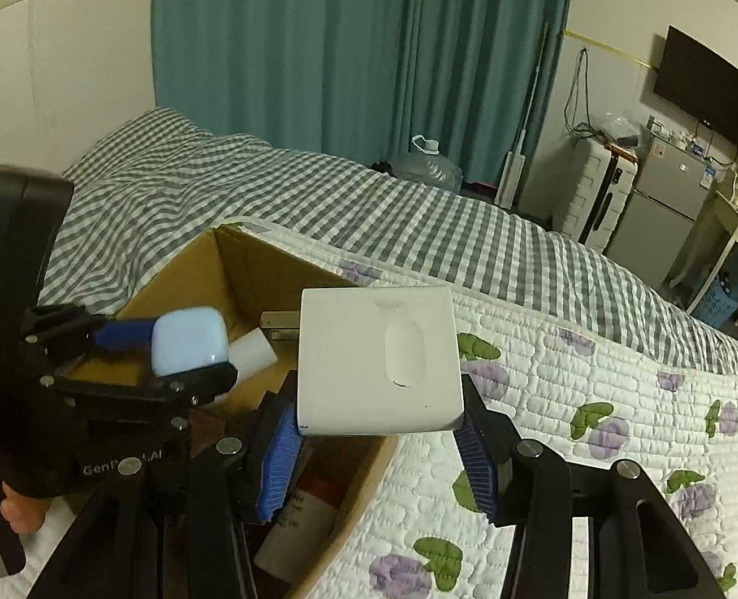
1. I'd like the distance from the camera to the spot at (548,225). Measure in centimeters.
186.2 centimeters
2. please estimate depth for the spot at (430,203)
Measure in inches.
18.0 inches
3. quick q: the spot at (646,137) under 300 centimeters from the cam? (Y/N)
Y
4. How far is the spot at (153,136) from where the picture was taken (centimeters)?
64.8 centimeters
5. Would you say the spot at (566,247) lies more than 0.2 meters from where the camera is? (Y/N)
Y
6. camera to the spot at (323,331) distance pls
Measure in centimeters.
10.1 centimeters
